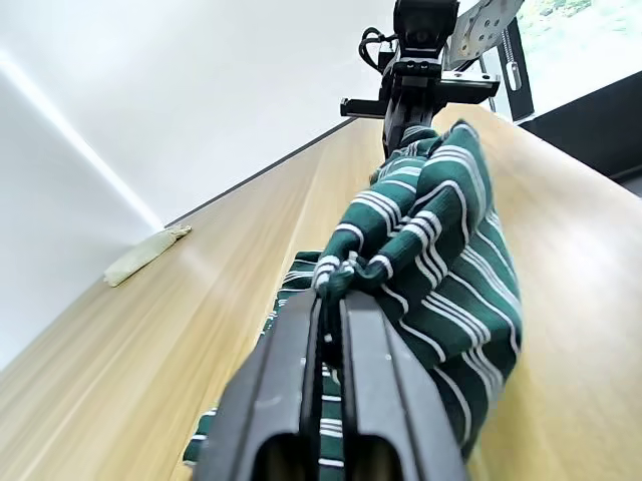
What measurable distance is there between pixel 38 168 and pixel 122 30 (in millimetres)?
395

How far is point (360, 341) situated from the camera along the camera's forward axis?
0.224 ft

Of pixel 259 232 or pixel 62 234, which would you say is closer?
pixel 259 232

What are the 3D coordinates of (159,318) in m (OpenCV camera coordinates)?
(-0.232, 0.080, 0.423)

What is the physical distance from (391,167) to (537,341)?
112mm

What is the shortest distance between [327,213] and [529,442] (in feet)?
1.098

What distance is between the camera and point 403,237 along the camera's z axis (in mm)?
97

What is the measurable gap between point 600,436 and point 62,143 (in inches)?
44.69

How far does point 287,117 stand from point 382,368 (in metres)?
0.875

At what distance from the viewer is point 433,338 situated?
0.101 meters

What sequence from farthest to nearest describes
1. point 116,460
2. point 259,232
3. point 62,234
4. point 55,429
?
1. point 62,234
2. point 259,232
3. point 55,429
4. point 116,460

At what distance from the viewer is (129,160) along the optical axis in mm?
876

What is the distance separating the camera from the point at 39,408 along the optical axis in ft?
1.241

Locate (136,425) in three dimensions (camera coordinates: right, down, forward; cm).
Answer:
(-16.5, 14.3, 26.3)

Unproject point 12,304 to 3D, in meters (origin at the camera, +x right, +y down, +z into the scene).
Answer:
(-0.662, 0.091, 0.630)

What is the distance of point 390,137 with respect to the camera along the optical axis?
25.5cm

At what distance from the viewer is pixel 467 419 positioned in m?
0.105

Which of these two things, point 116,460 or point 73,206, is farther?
point 73,206

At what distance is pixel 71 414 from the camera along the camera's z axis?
33.1cm

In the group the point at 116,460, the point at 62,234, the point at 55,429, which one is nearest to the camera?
the point at 116,460

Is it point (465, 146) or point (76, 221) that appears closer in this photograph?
point (465, 146)

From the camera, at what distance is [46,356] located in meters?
0.547

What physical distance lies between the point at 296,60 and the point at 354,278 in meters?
0.838
